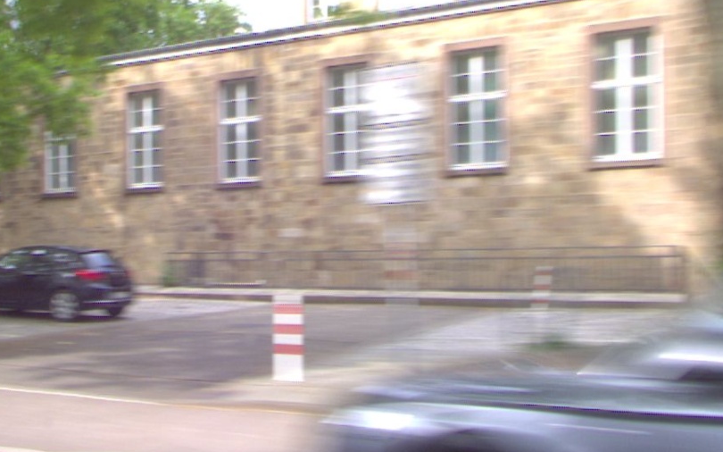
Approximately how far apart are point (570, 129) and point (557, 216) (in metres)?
2.10

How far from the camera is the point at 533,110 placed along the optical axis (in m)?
23.3

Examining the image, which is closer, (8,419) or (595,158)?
(8,419)

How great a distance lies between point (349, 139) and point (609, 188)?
275 inches

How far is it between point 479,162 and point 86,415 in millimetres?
16957

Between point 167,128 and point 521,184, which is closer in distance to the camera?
point 521,184

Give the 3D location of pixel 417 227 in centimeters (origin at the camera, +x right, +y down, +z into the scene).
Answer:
(143, 4, 2429)

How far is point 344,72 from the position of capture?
84.3 feet

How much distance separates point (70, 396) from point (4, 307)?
9201mm

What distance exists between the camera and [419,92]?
29.9 ft

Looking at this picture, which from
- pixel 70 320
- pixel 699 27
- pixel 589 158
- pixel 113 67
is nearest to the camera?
pixel 699 27

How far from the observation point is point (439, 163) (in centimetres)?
2410

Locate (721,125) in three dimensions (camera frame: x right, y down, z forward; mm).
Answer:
(2996, -809, 8046)

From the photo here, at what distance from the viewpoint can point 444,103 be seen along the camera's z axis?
24.1 meters

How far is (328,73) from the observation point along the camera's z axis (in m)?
25.6

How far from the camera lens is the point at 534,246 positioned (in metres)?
23.2

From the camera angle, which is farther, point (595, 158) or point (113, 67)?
point (595, 158)

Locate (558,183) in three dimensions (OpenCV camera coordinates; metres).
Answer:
(4.79, -1.00, 23.02)

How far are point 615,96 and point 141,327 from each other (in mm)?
13139

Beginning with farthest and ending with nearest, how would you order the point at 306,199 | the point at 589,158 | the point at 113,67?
the point at 306,199 > the point at 589,158 > the point at 113,67

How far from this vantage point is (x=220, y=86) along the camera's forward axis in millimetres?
26866

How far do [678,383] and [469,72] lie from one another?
841 inches

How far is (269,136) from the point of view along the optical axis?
2609 cm
